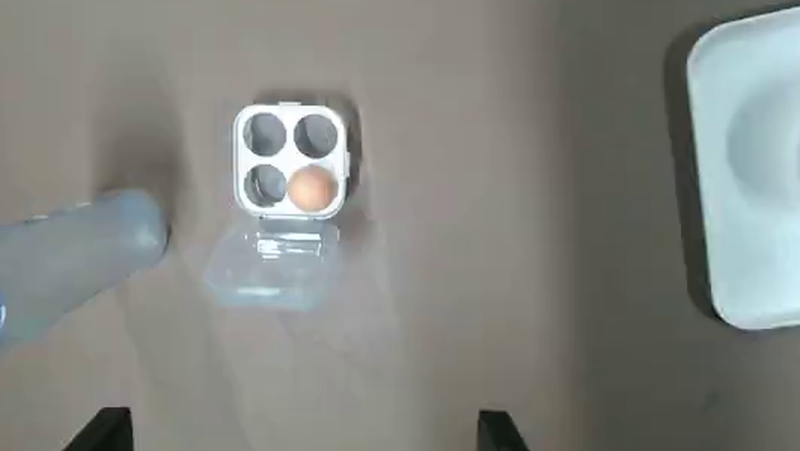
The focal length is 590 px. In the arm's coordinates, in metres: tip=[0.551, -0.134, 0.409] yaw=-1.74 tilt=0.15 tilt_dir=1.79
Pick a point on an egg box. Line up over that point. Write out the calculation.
Egg box: at (282, 138)
Where the gripper would land: (399, 203)
Gap right in the picture ≈ -0.105 m
Gap up in the picture ≈ 0.062 m
Picture right, in the arm's axes = (cos(yaw), sin(yaw)) = (cos(-1.74), sin(-1.74)) = (-0.168, -0.986)
Picture up, in the arm's axes = (-sin(yaw), cos(yaw)) = (0.986, -0.168)
Move = gap right × picture right + gap up × picture up = -0.105 × (-0.168, -0.986) + 0.062 × (0.986, -0.168) = (0.079, 0.093) m
Target = tip + move = (0.551, -0.134) + (0.079, 0.093) = (0.630, -0.041) m
Length of the move = √(0.079² + 0.093²) = 0.122 m
Lined up before moving (within 0.02 m)? 0.122 ≥ 0.02, so no
